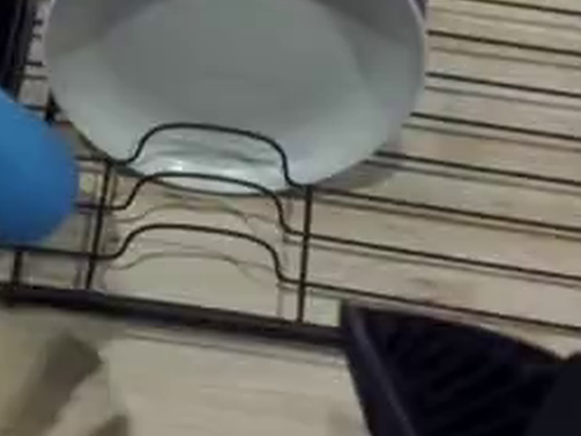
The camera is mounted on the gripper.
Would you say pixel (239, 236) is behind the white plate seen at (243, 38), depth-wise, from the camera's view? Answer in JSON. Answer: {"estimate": true}
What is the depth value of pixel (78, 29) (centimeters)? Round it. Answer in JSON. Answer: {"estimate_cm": 39}
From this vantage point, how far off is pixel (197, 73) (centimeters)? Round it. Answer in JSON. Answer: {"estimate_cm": 42}
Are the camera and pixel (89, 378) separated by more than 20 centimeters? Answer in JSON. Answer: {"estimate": true}
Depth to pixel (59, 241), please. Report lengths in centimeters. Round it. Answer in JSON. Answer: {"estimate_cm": 44}
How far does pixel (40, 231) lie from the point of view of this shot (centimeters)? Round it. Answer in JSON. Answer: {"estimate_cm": 33}
